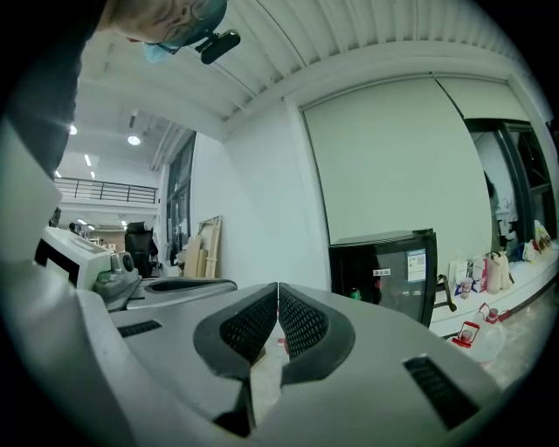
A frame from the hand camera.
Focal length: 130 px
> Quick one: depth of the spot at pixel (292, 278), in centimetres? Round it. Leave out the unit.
119
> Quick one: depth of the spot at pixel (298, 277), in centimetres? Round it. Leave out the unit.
116
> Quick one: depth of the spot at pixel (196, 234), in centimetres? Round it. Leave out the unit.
209
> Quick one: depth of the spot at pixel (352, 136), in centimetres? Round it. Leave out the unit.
107
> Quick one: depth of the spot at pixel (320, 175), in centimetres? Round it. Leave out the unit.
124
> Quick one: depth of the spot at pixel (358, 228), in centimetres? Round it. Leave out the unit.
105
